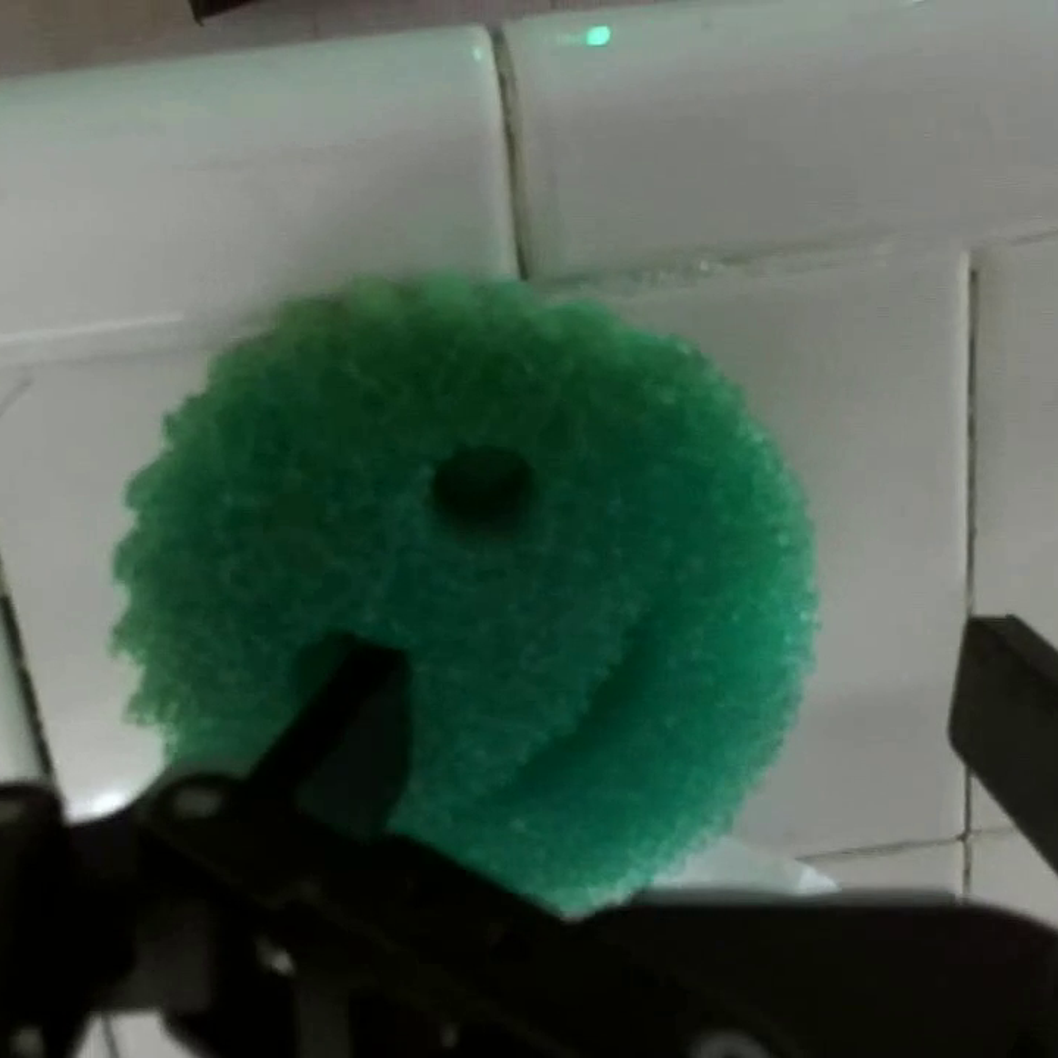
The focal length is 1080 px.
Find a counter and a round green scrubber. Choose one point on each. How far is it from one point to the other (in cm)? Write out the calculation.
Counter: at (877, 443), depth ≈ 18.5 cm
Round green scrubber: at (584, 573), depth ≈ 14.6 cm
Difference across the image ≈ 5.8 cm
Depth difference = 18.5 - 14.6 = 3.9 cm
Straight-line distance = sqrt(difference across the image^2 + depth difference^2) = sqrt(5.8^2 + 3.9^2) = 7.0 cm
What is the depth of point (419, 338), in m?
0.143
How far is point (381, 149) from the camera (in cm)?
16.7
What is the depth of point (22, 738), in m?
0.191
